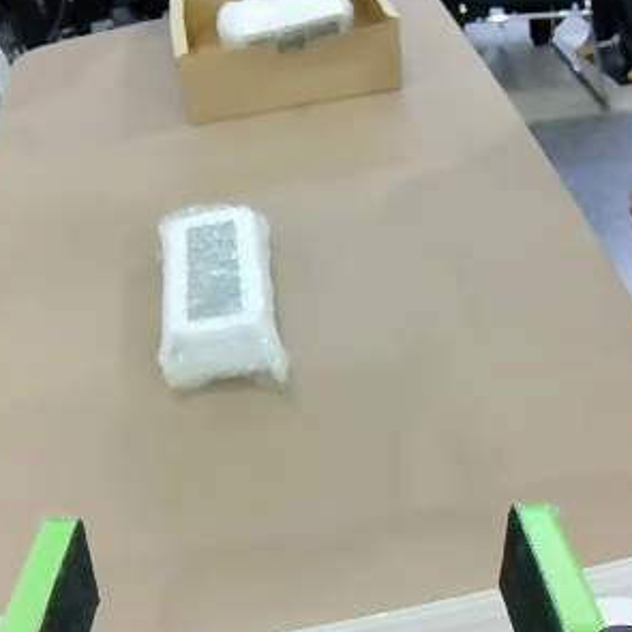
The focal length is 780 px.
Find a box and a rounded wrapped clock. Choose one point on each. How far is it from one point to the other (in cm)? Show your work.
Box: at (286, 76), depth ≈ 81.5 cm
Rounded wrapped clock: at (286, 16), depth ≈ 83.7 cm
Difference across the image ≈ 7.9 cm
Depth difference = 83.7 − 81.5 = 2.2 cm
Distance = √(difference across the image² + depth difference²) = √(7.9² + 2.2²) = 8.2 cm
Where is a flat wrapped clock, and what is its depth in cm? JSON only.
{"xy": [221, 294], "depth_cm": 57.6}
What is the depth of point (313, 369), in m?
0.588
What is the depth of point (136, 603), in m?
0.474
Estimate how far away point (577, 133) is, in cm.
225.2
